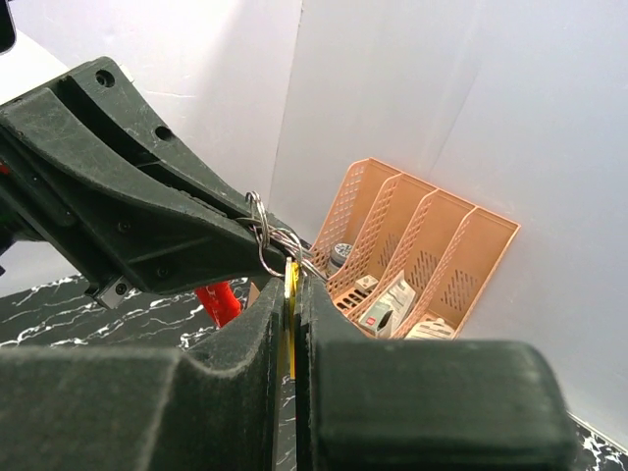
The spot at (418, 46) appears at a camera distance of 72.9 centimetres.
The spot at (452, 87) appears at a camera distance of 71.1 centimetres.
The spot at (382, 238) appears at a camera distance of 84.4 centimetres.
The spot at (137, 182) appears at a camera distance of 15.8 centimetres.
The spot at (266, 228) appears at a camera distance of 16.3 centimetres.
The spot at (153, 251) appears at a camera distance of 17.7 centimetres.
